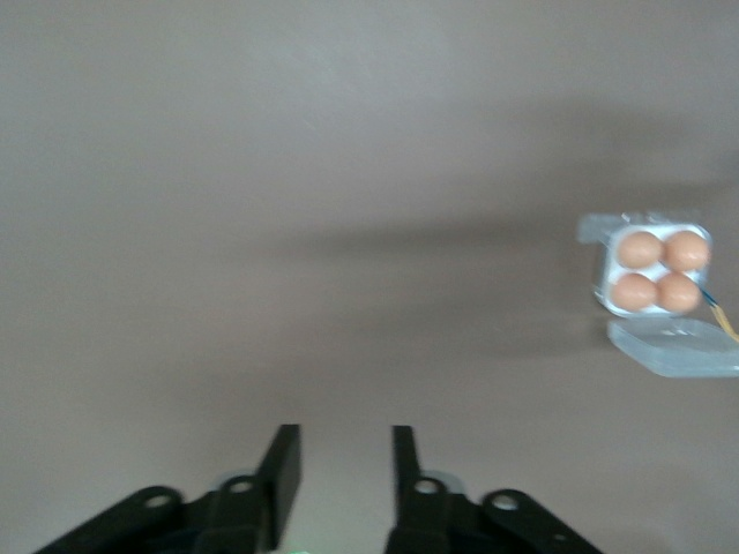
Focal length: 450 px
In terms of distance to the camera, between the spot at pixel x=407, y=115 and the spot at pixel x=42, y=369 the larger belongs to the spot at pixel x=42, y=369.
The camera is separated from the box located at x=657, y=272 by 476 mm.
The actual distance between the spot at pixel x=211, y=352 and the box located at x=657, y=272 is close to 512 mm.
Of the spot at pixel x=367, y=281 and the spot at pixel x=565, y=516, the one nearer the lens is the spot at pixel x=367, y=281.
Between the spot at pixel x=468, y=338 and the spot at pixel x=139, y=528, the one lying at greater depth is the spot at pixel x=468, y=338.
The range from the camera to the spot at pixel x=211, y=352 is 539 mm.
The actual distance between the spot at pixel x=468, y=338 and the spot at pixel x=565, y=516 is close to 312 mm.
